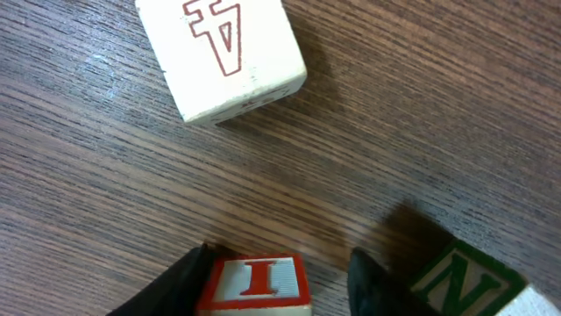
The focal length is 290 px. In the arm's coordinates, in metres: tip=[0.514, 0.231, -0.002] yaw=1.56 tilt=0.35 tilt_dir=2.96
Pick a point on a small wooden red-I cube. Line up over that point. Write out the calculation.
Small wooden red-I cube: pixel (255, 283)
Going straight down, the gripper lands at: (277, 261)
Gap right in the picture ~ -0.007 m
Gap up in the picture ~ 0.000 m
Picture right, in the arm's axes = (cos(yaw), sin(yaw)) = (cos(1.56), sin(1.56)) = (0.011, 1.000)
Picture up, in the arm's axes = (-sin(yaw), cos(yaw)) = (-1.000, 0.011)
Move = gap right * picture right + gap up * picture up = -0.007 * (0.011, 1.000) + 0.000 * (-1.000, 0.011) = (0.000, -0.007) m
Target = tip + move = (0.514, 0.231) + (0.000, -0.007) = (0.514, 0.224) m
Distance to move = sqrt(0.000**2 + (-0.007)**2) = 0.007 m
Lined up already (within 0.02 m)? 0.007 < 0.02, so yes
